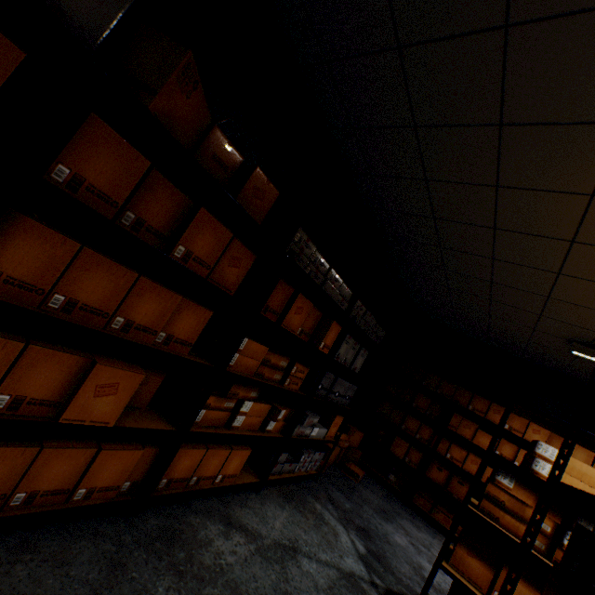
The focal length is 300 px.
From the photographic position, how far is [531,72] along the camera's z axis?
1386 millimetres

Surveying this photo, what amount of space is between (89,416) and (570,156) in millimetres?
2774

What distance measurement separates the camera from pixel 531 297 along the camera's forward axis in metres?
3.08

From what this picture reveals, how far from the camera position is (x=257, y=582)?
5.76 feet

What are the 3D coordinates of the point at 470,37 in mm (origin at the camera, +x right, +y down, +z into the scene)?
(808, -1211, 1387)

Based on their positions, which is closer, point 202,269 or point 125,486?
point 202,269

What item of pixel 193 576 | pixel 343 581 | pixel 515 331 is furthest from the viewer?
pixel 515 331

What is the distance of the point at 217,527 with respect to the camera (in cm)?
199

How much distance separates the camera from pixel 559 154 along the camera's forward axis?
1.65 meters

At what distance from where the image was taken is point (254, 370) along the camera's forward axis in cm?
218

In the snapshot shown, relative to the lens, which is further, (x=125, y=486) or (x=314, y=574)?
(x=314, y=574)

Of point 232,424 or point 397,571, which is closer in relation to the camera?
point 232,424

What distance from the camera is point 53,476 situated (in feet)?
4.41

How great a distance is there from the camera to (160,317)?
148cm

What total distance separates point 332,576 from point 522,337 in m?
3.74

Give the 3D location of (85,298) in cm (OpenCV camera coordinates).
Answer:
(-87, 1, 121)

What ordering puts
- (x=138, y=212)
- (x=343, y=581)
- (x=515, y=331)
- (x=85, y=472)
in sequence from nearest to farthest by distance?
(x=138, y=212), (x=85, y=472), (x=343, y=581), (x=515, y=331)

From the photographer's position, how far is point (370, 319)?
3.37 metres

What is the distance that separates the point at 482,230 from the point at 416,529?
3.91 m

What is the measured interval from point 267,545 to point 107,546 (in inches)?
43.1

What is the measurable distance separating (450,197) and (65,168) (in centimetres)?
248

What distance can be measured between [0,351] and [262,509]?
224cm

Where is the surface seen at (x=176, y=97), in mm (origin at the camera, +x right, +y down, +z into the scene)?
(-484, -800, 1188)
